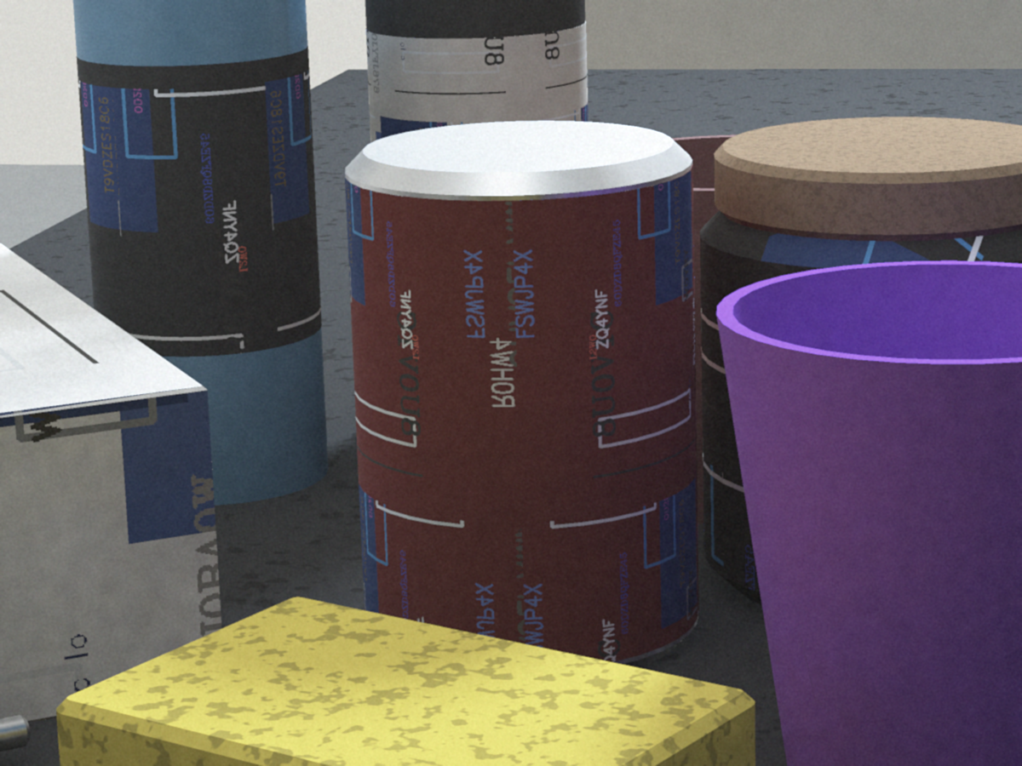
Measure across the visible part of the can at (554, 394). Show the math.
Actual size ~ 7.2 cm
Edges: (355, 397), (695, 392)
Size in pixels = sqrt((695 - 355)**2 + (397 - 392)**2) = 340 px
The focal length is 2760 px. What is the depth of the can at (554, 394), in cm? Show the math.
Depth = focal length * actual size / size in pixels = 2760 * 7.2 / 340 = 58.4 cm
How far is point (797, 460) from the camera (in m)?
0.49
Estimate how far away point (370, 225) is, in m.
0.57
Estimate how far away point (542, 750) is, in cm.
45.2
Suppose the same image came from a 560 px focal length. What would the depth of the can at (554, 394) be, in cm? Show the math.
Depth = focal length * actual size / size in pixels = 560 * 7.2 / 340 = 11.9 cm
